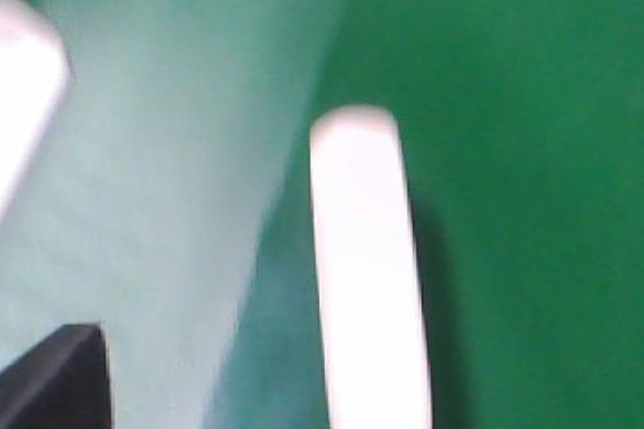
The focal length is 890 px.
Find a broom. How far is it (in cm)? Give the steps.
Location: (370, 295)
Edge pixels: (325, 367), (426, 358)
Span in pixels = sqrt((426 - 325)**2 + (367 - 358)**2) = 101 px
Real span ~ 3.7 cm
Depth = focal length * real span / span in pixels = 890 * 3.7 / 101 = 32.6 cm
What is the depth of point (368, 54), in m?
0.461
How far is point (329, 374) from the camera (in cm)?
32.7
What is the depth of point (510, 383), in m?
0.373
